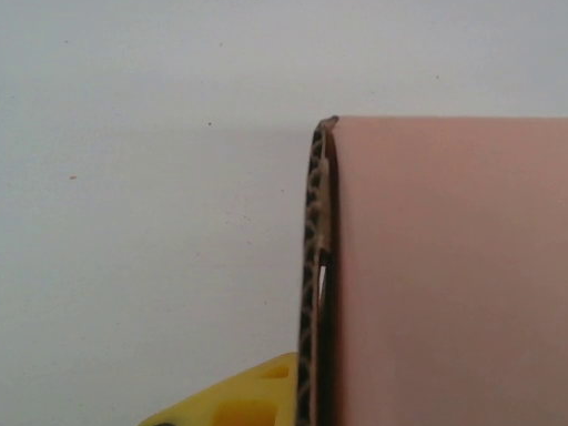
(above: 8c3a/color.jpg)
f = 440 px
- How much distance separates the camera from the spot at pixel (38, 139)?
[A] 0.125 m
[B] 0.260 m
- B
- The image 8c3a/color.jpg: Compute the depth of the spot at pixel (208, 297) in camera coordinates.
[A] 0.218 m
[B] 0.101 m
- A
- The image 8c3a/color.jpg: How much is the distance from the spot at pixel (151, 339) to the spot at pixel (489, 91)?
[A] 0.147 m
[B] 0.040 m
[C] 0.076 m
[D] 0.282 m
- D
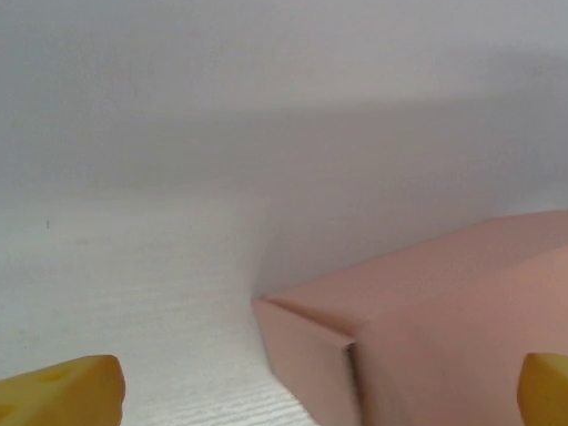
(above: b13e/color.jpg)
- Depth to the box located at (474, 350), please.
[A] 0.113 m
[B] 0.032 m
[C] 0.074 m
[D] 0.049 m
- A
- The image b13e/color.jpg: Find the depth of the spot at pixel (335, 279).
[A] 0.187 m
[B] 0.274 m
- A
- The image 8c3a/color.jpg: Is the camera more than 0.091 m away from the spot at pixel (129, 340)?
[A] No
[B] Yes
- B
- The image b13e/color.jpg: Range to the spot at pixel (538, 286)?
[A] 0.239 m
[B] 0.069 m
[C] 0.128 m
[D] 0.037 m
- C
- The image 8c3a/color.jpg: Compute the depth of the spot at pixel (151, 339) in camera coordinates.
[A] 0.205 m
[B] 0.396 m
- A
